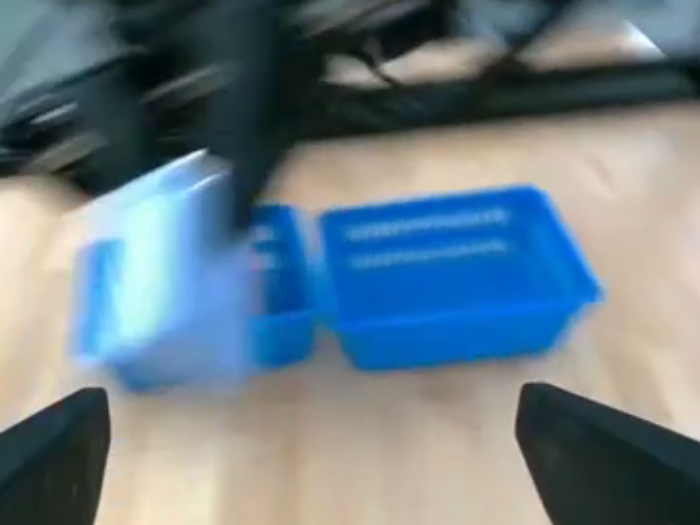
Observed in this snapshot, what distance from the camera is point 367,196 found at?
54.7cm

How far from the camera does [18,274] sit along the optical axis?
1.620 ft

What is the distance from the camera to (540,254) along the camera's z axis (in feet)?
1.444

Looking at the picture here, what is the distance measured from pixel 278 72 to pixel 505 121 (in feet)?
1.474

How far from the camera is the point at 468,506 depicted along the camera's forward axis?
0.337m

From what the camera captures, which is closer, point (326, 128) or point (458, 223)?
point (458, 223)

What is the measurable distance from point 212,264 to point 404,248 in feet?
0.973

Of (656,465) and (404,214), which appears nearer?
(656,465)

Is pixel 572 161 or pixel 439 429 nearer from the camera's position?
pixel 439 429

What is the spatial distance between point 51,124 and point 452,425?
20.75 inches

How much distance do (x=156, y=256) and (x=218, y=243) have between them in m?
0.020

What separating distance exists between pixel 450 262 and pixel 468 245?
0.058 ft

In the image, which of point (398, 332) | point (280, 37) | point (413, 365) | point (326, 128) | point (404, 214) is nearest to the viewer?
point (280, 37)

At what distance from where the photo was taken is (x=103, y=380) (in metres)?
0.408

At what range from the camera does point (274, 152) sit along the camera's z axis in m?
0.204

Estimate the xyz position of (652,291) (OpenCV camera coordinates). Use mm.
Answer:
(198, 20, 450)

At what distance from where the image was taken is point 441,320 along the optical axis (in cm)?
36.5

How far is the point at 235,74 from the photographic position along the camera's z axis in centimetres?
19.7

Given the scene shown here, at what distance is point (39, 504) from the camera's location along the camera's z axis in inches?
2.86

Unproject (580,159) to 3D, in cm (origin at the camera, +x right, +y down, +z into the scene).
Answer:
(19.1, -8.6, 56.9)

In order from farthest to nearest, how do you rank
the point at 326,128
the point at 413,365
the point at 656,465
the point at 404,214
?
1. the point at 326,128
2. the point at 404,214
3. the point at 413,365
4. the point at 656,465

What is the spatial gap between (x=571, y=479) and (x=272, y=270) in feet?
1.204

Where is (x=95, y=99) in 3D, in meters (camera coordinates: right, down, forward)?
(-0.091, -0.059, 0.217)
